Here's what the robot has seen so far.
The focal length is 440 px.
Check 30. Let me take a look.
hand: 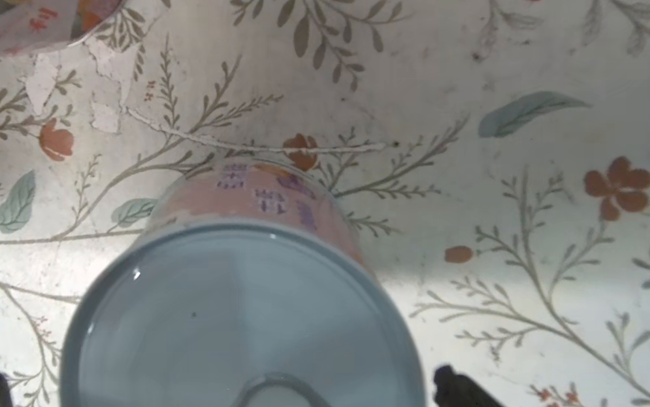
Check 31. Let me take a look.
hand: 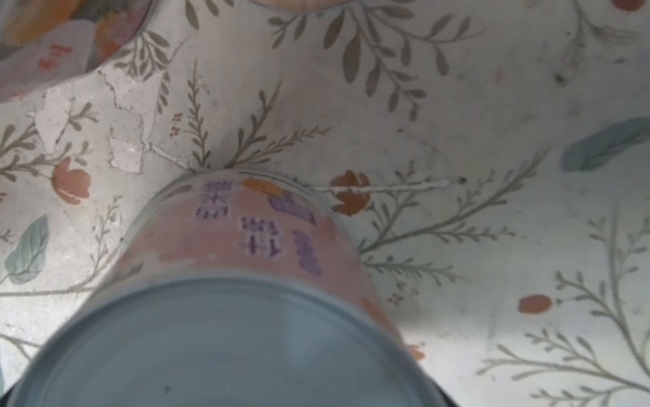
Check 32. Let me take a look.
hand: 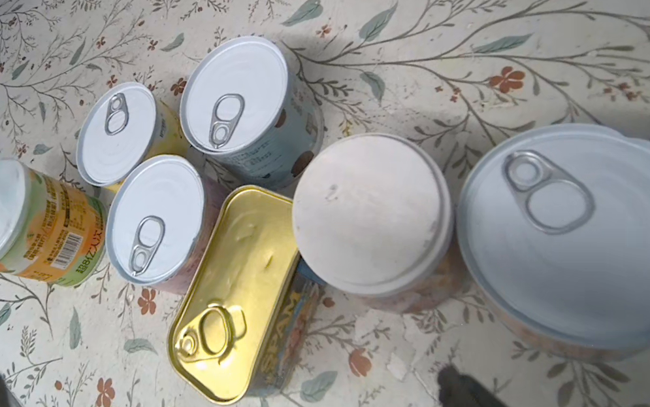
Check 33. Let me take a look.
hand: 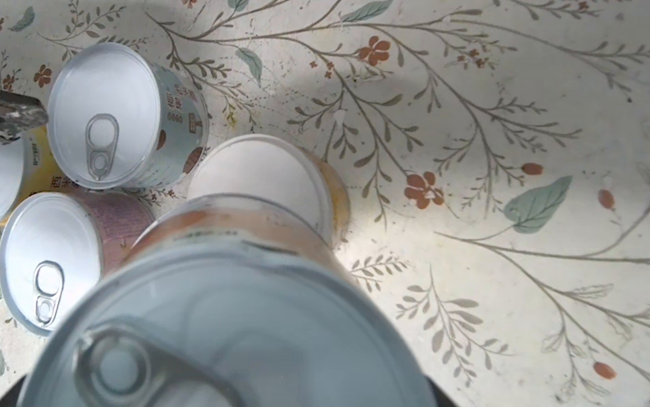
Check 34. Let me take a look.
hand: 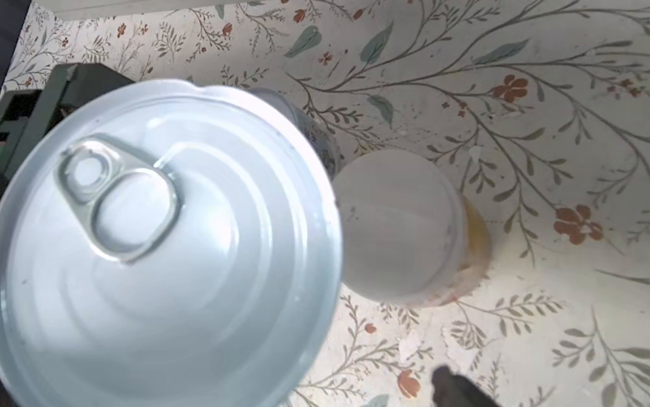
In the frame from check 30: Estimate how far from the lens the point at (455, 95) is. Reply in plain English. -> I'd estimate 14.5 cm.
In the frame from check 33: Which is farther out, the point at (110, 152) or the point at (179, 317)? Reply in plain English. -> the point at (110, 152)
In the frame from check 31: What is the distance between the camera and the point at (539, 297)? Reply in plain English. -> Roughly 14.4 cm.
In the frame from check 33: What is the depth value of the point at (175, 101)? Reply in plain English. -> I'd say 22.4 cm.
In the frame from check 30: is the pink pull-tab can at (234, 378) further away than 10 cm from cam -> nope
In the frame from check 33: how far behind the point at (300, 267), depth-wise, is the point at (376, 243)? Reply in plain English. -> Depth difference is 17.8 cm.
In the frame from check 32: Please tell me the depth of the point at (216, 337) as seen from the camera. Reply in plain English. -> Approximately 22.8 cm.
